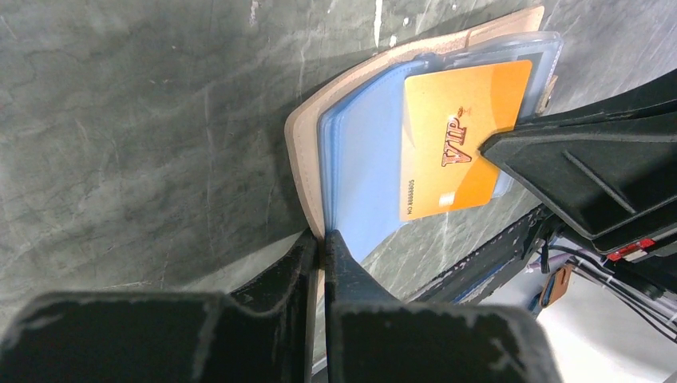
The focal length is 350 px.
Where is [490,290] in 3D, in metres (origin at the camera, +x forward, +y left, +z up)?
(0.416, -0.186, -0.117)

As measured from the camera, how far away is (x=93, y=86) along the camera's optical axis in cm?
8.3

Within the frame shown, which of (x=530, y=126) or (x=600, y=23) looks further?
(x=600, y=23)

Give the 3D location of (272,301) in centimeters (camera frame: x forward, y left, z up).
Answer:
(7.5, 1.4, -2.3)

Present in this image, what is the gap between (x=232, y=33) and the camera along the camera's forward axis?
0.316ft

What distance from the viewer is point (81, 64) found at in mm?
79

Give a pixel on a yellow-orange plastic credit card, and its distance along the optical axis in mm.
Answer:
(464,143), 166 mm

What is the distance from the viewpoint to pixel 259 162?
124 millimetres

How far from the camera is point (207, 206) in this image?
120 mm

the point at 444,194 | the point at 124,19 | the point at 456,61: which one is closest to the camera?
the point at 124,19

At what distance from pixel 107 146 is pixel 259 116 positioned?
1.75 inches

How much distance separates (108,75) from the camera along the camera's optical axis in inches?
3.29

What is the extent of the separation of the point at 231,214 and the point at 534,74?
0.469 ft

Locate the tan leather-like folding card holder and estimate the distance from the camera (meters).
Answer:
[299, 151], 0.124 meters

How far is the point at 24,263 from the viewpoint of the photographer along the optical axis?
9.3 cm

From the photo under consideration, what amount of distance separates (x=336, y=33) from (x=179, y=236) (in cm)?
8.8

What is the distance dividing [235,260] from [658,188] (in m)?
0.194

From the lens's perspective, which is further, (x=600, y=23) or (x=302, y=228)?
(x=600, y=23)

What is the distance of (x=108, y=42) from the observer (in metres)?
0.081
